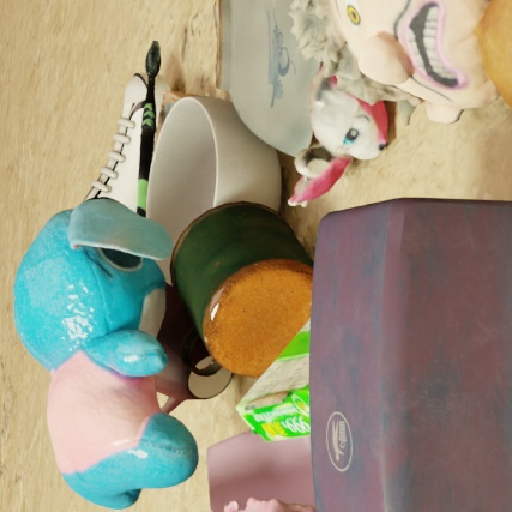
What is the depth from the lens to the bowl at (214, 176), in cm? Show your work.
Edge pixels: (178, 99), (178, 239)
Physical span parallel to the image plane ≈ 9.8 cm
Span in the image = 239 - 99 = 140 px
Focal length ≈ 1100 px
Depth = focal length × physical span / span in the image = 1100 × 9.8 / 140 = 77.0 cm
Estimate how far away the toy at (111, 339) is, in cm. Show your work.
Edge pixels: (84, 200), (123, 509)
Physical span parallel to the image plane ≈ 20.0 cm
Span in the image = √((123 - 84)² + (509 - 200)²) = 311 px
Depth = focal length × physical span / span in the image = 1100 × 20.0 / 311 = 70.7 cm
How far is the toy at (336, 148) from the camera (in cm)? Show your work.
Edge pixels: (334, 76), (300, 206)
Physical span parallel to the image plane ≈ 7.6 cm
Span in the image = √((334 - 300)² + (206 - 76)²) = 134 px
Depth = focal length × physical span / span in the image = 1100 × 7.6 / 134 = 62.4 cm
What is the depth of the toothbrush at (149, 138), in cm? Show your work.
Edge pixels: (154, 41), (142, 215)
Physical span parallel to the image plane ≈ 14.8 cm
Span in the image = √((154 - 142)² + (215 - 41)²) = 174 px
Depth = focal length × physical span / span in the image = 1100 × 14.8 / 174 = 93.6 cm
